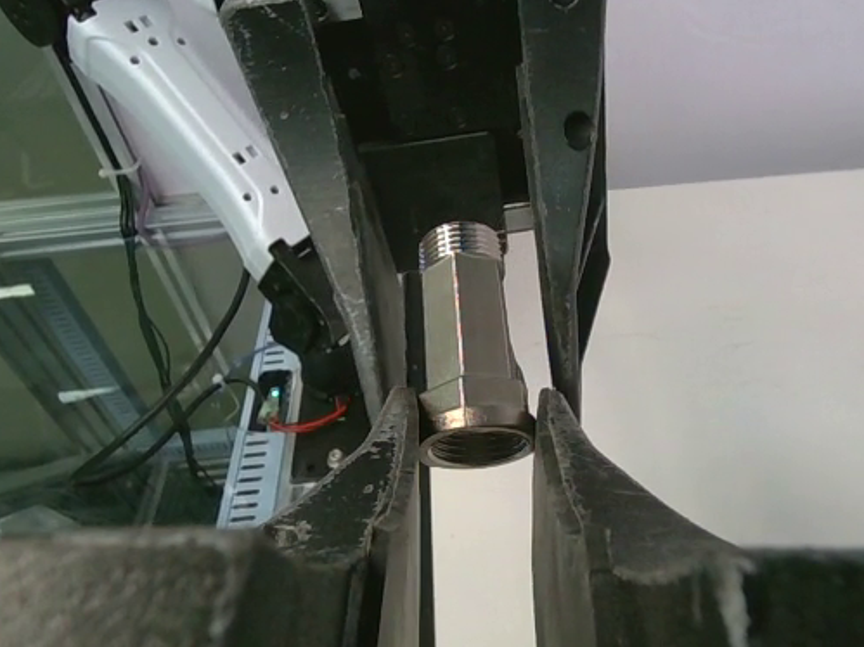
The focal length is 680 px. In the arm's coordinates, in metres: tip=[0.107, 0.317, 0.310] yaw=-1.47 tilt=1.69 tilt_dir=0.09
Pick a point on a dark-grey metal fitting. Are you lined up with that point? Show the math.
Dark-grey metal fitting: pixel (477, 398)
Spot straight below the gripper: (483, 404)
Error right in the image ≈ -0.001 m
Error up in the image ≈ -0.008 m
Image right, in the arm's axes = (cos(yaw), sin(yaw)) = (cos(-1.47), sin(-1.47)) = (0.101, -0.995)
Image up, in the arm's axes = (-sin(yaw), cos(yaw)) = (0.995, 0.101)
Move = error right × image right + error up × image up = -0.001 × (0.101, -0.995) + (-0.008) × (0.995, 0.101) = (-0.008, 0.000) m
Target = tip + move = (0.107, 0.317) + (-0.008, 0.000) = (0.099, 0.317) m
Distance to move = √((-0.008)² + 0.000²) = 0.008 m
Lined up (within 0.02 m)? 0.008 < 0.02, so yes
